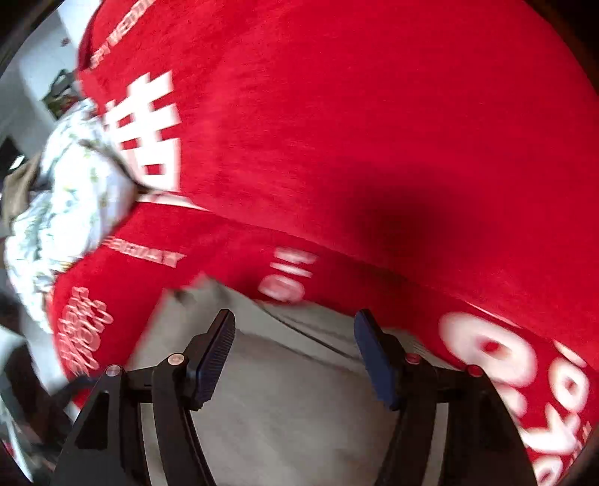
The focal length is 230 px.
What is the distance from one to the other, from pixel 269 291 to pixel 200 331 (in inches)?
3.67

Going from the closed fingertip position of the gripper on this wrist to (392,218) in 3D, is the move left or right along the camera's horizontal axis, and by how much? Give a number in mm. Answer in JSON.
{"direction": "right", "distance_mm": 67}

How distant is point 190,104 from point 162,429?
0.295 meters

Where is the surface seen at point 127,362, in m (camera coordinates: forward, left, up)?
(0.242, 0.241, -0.155)

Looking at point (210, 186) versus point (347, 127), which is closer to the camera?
point (347, 127)

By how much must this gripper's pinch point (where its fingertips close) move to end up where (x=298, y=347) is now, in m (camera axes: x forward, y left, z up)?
(0.078, -0.003, -0.051)

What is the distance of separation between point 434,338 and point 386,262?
10.1 cm

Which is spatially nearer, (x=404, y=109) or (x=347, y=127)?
(x=404, y=109)

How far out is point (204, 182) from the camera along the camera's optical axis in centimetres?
26.0

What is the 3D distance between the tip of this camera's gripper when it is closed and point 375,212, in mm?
91

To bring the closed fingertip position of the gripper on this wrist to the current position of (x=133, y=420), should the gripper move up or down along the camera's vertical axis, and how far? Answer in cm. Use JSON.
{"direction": "down", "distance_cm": 2.3}

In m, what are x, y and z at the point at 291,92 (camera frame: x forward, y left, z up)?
(0.128, 0.001, 0.111)

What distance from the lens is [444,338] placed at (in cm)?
18.9

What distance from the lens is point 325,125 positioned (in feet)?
0.428

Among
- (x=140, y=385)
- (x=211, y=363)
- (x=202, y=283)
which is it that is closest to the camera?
(x=140, y=385)

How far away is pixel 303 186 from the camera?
0.579ft

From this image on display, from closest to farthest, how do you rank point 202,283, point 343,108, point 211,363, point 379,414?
point 211,363 < point 343,108 < point 379,414 < point 202,283

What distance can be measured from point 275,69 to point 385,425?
0.296m

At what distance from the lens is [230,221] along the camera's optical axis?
369 mm

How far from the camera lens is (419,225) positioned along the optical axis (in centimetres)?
13.8

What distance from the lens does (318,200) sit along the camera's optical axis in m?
0.178

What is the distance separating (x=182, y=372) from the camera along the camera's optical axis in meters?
0.070

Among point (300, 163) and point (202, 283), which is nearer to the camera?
point (300, 163)

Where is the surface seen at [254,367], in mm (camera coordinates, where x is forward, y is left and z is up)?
(202, 39, -109)

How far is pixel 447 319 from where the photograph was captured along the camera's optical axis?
0.200 meters

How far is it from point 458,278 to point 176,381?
193 mm

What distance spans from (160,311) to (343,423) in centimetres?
25.1
